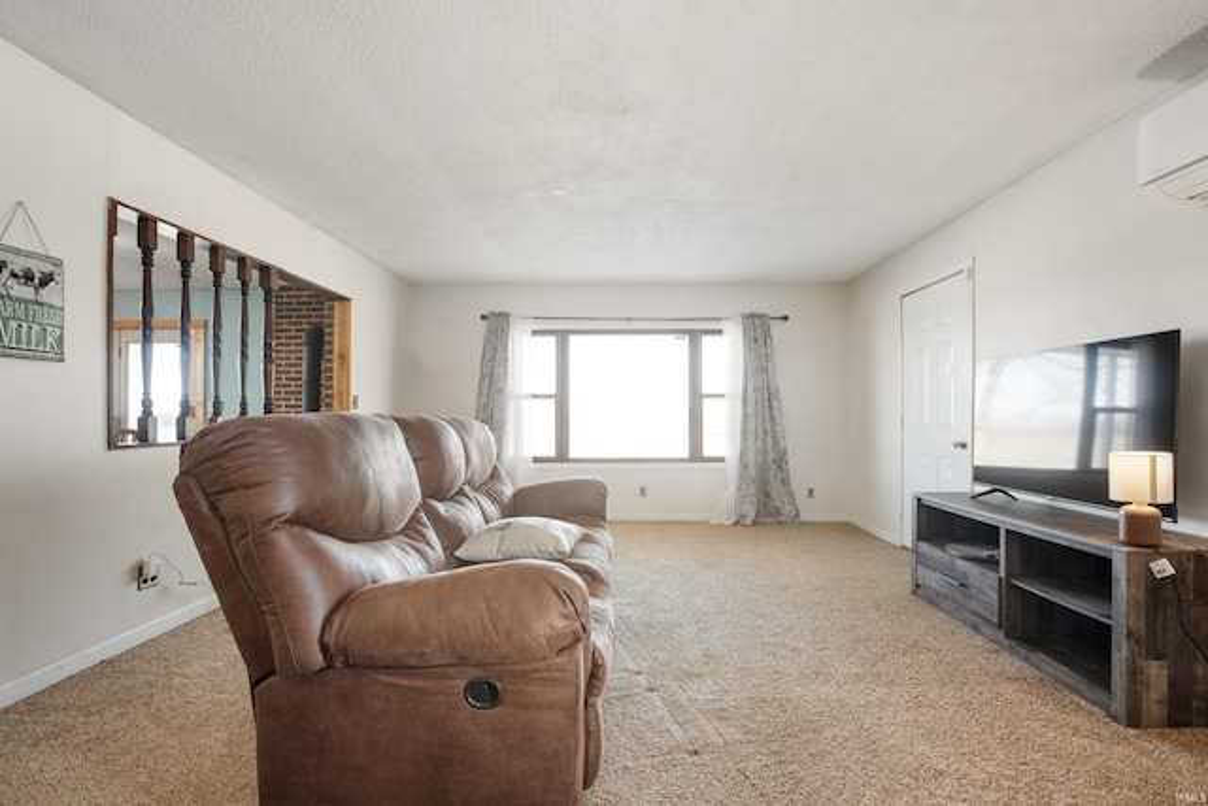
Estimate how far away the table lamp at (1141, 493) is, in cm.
217.8
